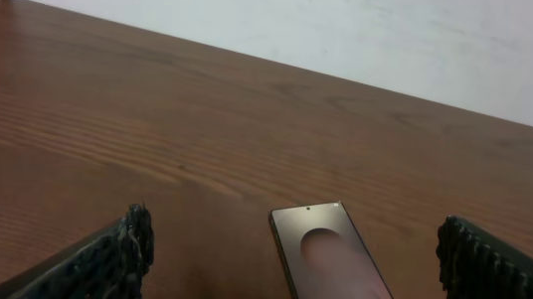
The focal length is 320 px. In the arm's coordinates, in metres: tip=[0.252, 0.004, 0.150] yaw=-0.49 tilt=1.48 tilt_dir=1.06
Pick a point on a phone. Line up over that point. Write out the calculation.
Phone: pixel (331, 272)
Spot straight below the gripper: below the image
Error right in the image ≈ 0.063 m
Error up in the image ≈ 0.096 m
Image right, in the arm's axes = (cos(yaw), sin(yaw)) = (cos(-0.49), sin(-0.49)) = (0.882, -0.471)
Image up, in the arm's axes = (-sin(yaw), cos(yaw)) = (0.471, 0.882)
Move = error right × image right + error up × image up = 0.063 × (0.882, -0.471) + 0.096 × (0.471, 0.882) = (0.101, 0.055) m
New position = tip + move = (0.252, 0.004) + (0.101, 0.055) = (0.353, 0.059) m
Length of the move = √(0.101² + 0.055²) = 0.115 m
Lined up to begin with (within 0.02 m)? 0.115 ≥ 0.02, so no
